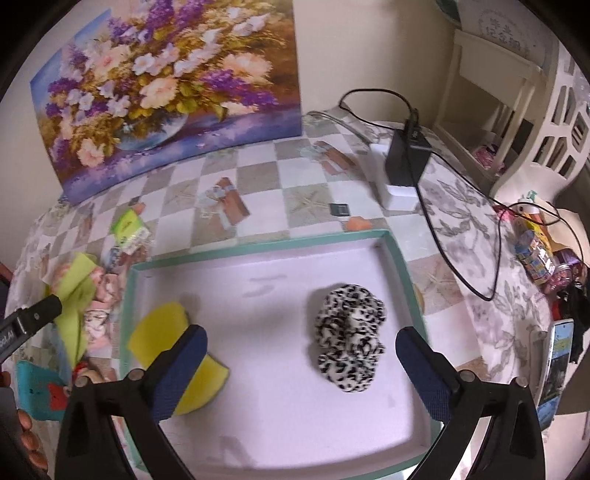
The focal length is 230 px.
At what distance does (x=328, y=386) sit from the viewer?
17.8cm

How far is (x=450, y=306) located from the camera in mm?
206

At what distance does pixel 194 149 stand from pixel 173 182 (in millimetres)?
81

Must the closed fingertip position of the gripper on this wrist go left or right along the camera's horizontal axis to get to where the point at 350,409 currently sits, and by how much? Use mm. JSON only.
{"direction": "right", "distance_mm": 45}

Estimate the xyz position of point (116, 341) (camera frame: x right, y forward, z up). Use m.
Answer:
(-0.225, 0.199, -0.100)

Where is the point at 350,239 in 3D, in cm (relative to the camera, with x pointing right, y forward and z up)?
(5.3, 23.0, 2.1)

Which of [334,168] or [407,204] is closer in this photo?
[407,204]

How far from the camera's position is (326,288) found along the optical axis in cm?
22.3

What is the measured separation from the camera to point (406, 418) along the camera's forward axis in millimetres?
156

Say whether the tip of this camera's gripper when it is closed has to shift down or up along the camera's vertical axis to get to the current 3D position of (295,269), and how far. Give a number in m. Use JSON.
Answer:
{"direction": "up", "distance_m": 0.027}

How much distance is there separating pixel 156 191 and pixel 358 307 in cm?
35.5

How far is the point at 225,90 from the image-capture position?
0.924 feet

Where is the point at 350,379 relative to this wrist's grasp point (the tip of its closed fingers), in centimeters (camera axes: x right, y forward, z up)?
(4.0, 2.9, -5.7)

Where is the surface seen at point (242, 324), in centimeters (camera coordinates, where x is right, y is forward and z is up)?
(-5.4, 20.7, -6.2)

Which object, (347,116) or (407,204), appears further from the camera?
(347,116)

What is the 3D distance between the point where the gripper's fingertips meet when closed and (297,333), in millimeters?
80

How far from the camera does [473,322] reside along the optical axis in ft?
0.626

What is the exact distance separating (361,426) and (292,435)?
0.062 m

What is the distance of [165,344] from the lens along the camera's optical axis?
0.168 meters

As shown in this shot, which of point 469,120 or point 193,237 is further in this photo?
point 469,120

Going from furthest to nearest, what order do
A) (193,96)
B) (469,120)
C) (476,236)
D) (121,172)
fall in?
(469,120) > (121,172) > (193,96) > (476,236)

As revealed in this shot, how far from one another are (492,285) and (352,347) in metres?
0.225

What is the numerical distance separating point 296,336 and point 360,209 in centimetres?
17.3

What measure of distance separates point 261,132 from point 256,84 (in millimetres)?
91

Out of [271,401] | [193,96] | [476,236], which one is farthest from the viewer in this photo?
[193,96]

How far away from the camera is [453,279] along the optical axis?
0.719 ft

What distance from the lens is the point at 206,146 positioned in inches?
13.76
